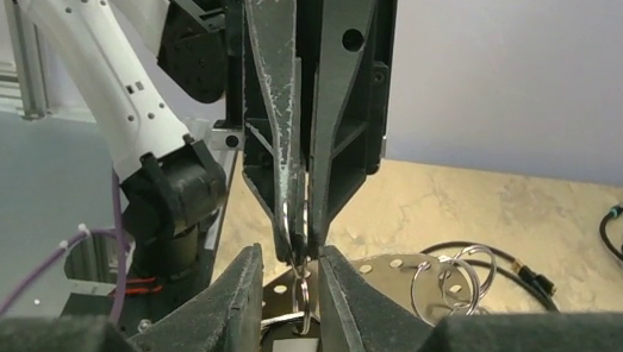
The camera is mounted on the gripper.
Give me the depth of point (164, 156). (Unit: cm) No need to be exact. It's roughly 46 centimetres from the lens.
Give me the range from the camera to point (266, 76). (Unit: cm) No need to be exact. I'd say 18 centimetres.
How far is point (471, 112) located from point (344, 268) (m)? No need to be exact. About 0.70 metres apart.
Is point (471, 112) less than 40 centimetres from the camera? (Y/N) N
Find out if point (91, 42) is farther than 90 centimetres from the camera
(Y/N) N
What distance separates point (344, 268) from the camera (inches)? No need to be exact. Its depth is about 5 inches.
